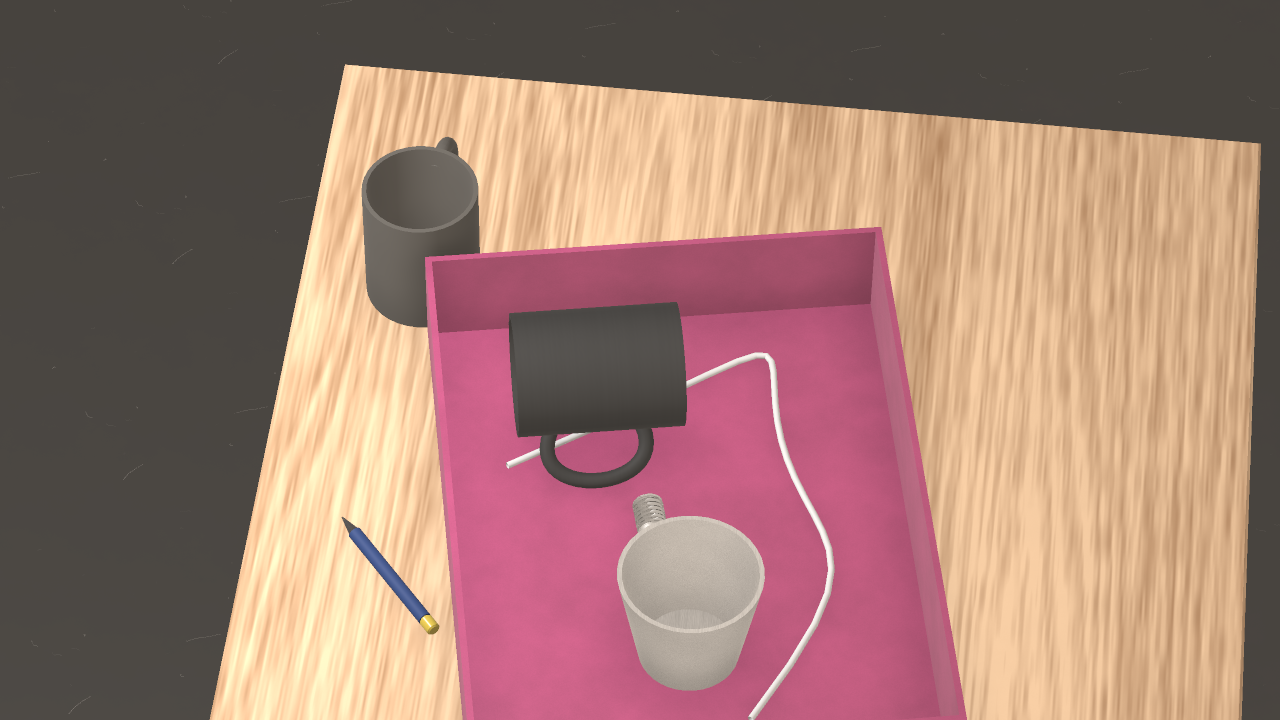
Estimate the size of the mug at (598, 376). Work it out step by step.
True size ≈ 11.8 cm
Opposite edges: (593, 307), (606, 486)
Apparent size = √((606 − 593)² + (486 − 307)²) = 179 px
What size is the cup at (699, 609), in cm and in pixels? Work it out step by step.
True size ≈ 10.6 cm
Opposite edges: (674, 517), (720, 681)
Apparent size = √((720 − 674)² + (681 − 517)²) = 170 px
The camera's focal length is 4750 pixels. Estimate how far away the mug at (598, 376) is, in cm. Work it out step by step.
Depth = focal length × true size ÷ apparent size = 4750 × 11.8 ÷ 179 = 313.1 cm
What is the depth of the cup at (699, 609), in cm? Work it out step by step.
Depth = focal length × true size ÷ apparent size = 4750 × 10.6 ÷ 170 = 296.2 cm
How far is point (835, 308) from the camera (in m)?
3.169
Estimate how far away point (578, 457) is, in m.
3.084
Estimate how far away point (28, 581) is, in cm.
377.4
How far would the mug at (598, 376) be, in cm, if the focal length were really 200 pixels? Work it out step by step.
Depth = focal length × true size ÷ apparent size = 200 × 11.8 ÷ 179 = 13.2 cm
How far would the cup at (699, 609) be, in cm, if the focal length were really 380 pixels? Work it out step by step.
Depth = focal length × true size ÷ apparent size = 380 × 10.6 ÷ 170 = 23.7 cm
